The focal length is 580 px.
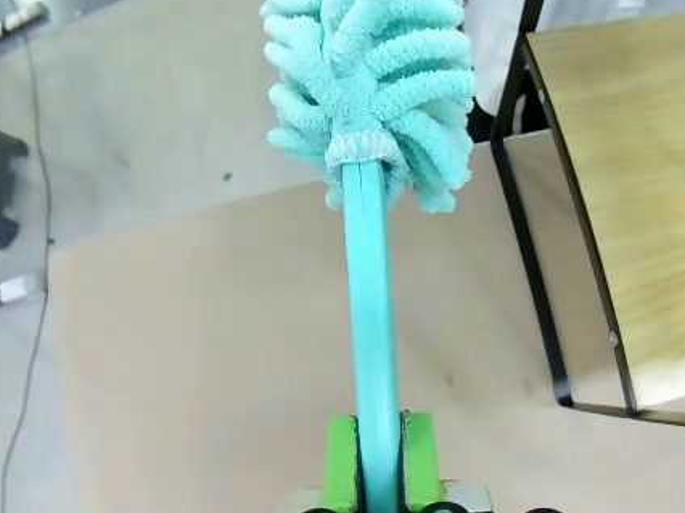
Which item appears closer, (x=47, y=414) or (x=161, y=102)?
(x=47, y=414)

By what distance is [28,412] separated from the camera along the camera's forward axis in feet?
4.566

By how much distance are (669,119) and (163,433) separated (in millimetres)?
418

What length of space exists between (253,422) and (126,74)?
1.513 meters

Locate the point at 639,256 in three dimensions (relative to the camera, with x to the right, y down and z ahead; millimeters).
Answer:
(143, -1, 258)

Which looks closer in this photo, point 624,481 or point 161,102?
point 624,481

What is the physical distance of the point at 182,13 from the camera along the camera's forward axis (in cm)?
167.3

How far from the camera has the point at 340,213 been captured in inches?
17.96

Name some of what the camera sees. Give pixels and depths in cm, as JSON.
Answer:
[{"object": "fluffy turquoise microfibre duster", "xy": [369, 31], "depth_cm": 12.9}]

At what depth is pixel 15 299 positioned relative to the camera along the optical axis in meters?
1.461

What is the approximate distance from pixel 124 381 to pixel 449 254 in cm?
28.1

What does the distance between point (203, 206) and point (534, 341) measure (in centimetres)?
120.7

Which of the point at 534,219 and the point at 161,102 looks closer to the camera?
the point at 534,219

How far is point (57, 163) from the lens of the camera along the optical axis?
5.252 feet

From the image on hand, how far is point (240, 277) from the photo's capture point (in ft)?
1.500

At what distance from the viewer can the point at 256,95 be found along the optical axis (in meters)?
1.556

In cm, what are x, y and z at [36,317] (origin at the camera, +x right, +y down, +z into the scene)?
(-84.2, 16.1, 145.1)

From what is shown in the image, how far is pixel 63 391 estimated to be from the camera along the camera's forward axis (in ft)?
1.511
